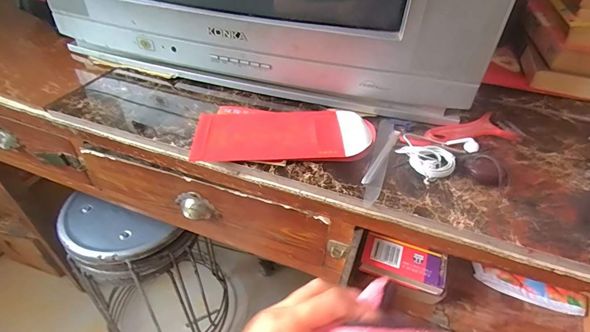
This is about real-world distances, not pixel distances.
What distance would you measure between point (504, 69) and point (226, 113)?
1.521ft

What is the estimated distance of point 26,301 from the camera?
3.692 feet

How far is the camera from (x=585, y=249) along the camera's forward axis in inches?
12.06

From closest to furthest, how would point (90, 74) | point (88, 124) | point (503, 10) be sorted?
point (503, 10) → point (88, 124) → point (90, 74)

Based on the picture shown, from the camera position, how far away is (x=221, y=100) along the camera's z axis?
481mm

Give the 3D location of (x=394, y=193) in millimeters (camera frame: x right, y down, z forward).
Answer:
(101, 28, 350)

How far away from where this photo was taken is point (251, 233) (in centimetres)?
51.2

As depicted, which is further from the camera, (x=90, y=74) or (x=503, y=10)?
(x=90, y=74)

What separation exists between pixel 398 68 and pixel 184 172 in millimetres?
317

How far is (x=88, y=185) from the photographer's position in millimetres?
629

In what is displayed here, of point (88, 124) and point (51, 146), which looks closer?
point (88, 124)

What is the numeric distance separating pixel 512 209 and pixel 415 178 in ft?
0.31

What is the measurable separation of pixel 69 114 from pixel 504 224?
0.52m

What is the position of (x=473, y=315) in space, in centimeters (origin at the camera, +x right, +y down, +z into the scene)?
(23.2, 19.5, 44.9)

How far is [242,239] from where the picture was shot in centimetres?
53.6

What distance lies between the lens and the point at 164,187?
0.51 meters

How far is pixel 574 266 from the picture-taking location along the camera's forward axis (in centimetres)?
29.8

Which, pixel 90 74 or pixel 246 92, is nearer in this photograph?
pixel 246 92

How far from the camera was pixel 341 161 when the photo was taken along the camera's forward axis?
377 mm

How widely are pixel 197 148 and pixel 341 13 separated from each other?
374mm

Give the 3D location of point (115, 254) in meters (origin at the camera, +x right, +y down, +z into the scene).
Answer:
(-0.344, 0.170, 0.658)

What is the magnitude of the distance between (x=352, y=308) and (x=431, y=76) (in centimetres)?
28.5

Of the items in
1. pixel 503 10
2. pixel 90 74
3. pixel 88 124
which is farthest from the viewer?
pixel 90 74
